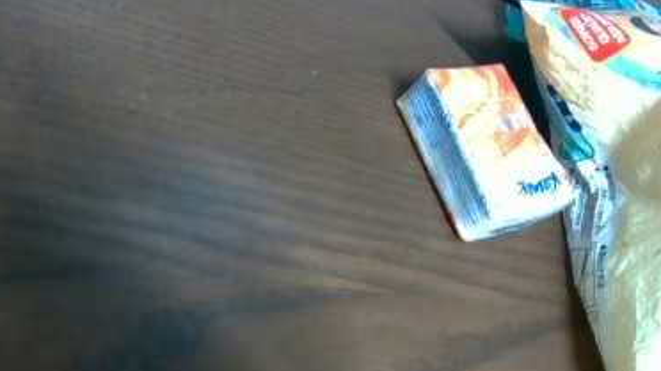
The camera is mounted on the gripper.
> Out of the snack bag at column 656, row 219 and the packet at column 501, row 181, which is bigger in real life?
the snack bag
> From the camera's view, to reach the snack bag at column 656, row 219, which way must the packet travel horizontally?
right
